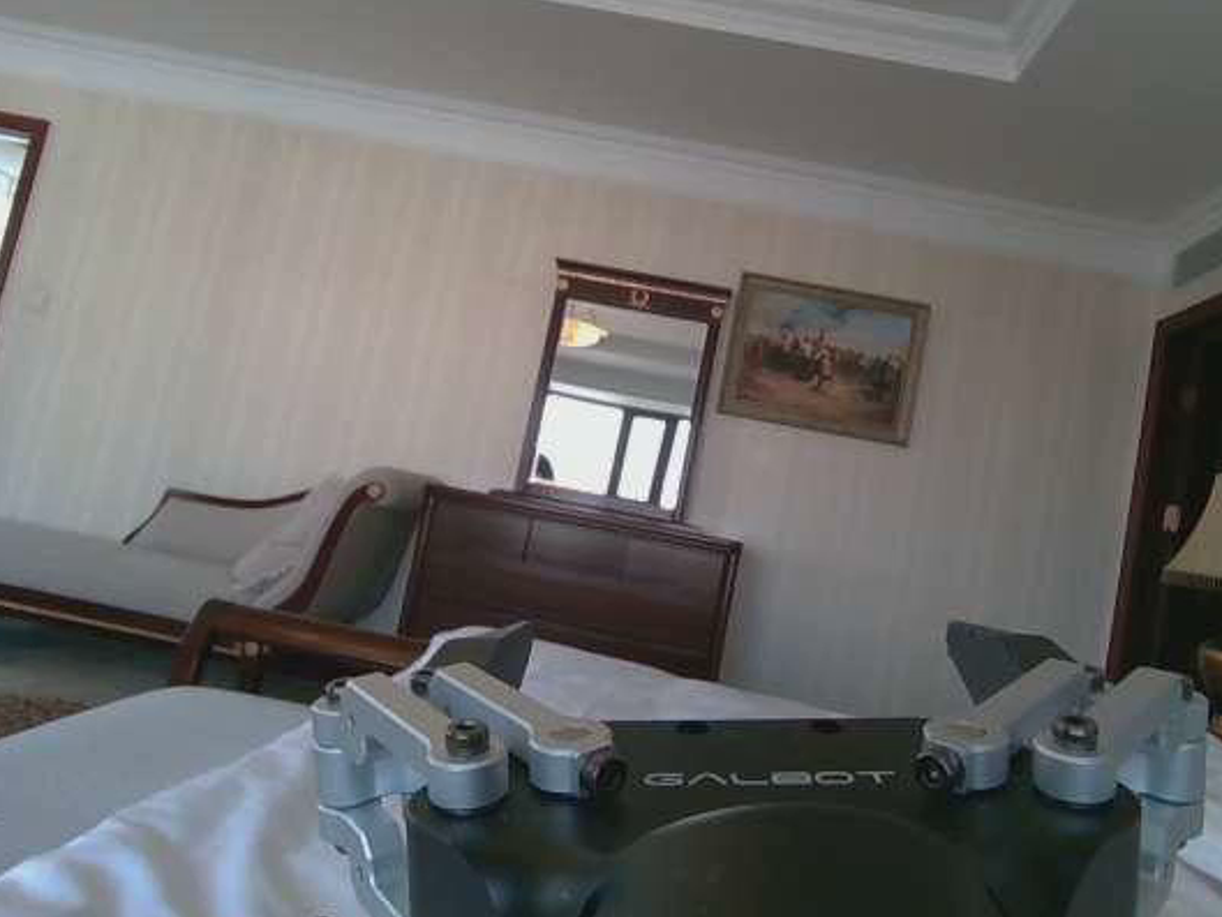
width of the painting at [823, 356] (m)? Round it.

Approx. 0.8 metres.

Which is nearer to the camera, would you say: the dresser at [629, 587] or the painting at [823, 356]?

The dresser.

